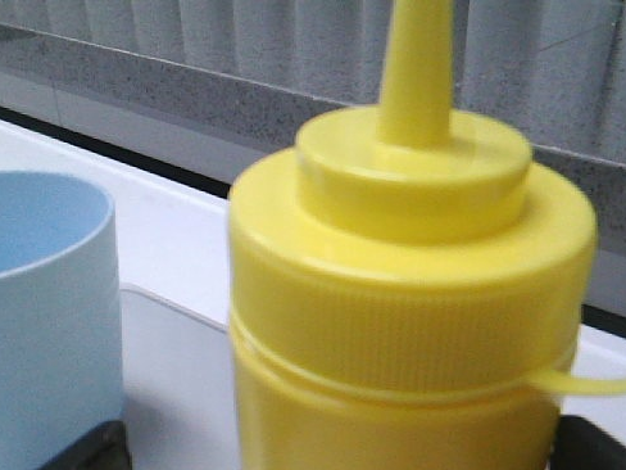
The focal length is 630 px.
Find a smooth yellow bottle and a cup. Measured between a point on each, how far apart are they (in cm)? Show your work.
Smooth yellow bottle: pixel (412, 260), depth ~ 8.6 cm
Cup: pixel (27, 288), depth ~ 16.9 cm
Offset across the image ~ 9.3 cm
Depth offset = 16.9 - 8.6 = 8.3 cm
Straight-line distance = sqrt(offset across the image**2 + depth offset**2) = sqrt(9.3**2 + 8.3**2) = 12.5 cm
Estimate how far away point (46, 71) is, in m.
0.568
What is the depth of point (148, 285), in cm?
39.3
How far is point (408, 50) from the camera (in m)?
0.090
